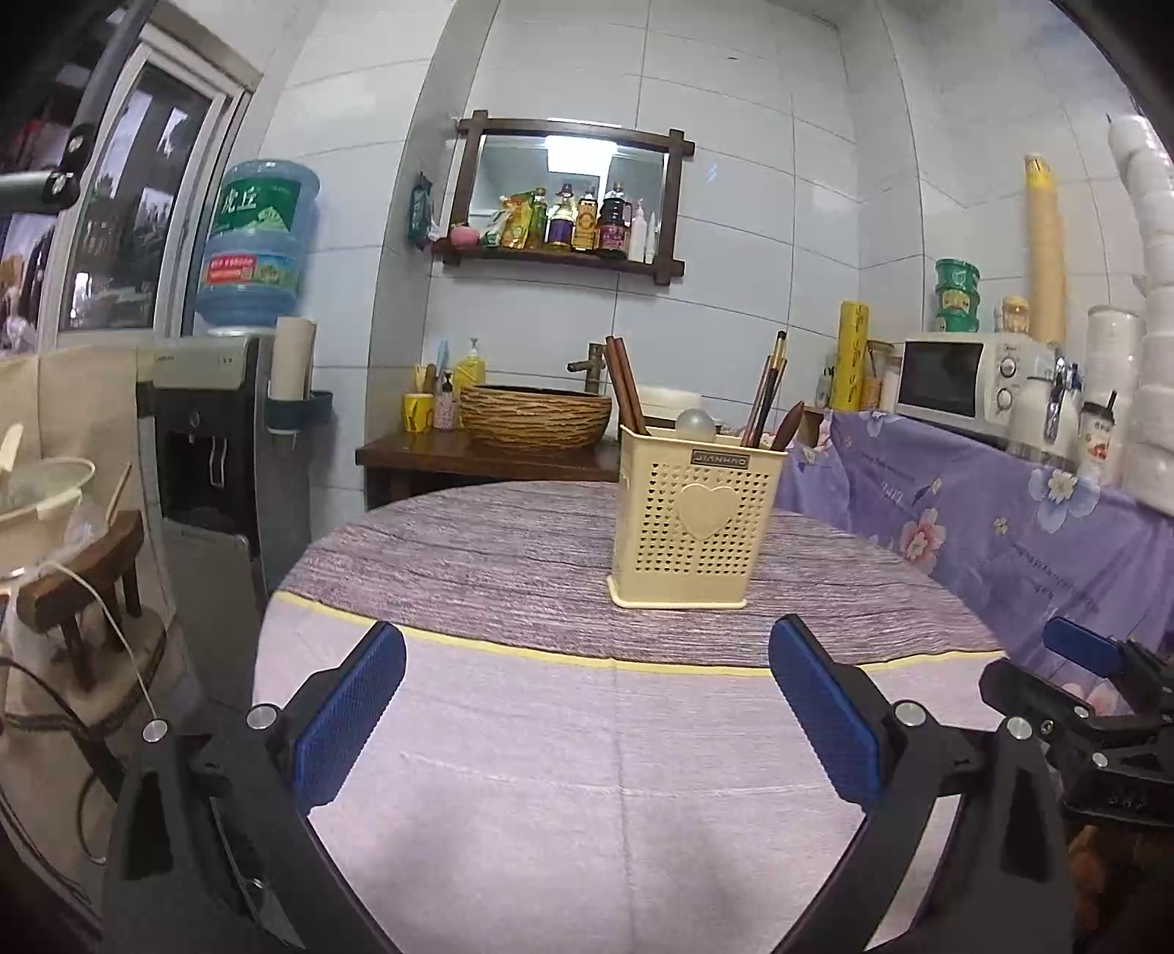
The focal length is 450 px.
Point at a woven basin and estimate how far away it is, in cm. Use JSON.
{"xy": [536, 415], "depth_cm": 97.0}
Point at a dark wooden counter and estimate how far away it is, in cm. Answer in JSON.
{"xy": [456, 459], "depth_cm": 94.5}
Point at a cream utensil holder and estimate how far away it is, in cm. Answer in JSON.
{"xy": [694, 514], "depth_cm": 37.6}
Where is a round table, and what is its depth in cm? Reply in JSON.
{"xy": [514, 771], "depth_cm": 20.5}
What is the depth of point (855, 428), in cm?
112.7
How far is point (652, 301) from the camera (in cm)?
133.0
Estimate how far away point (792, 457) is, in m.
0.970
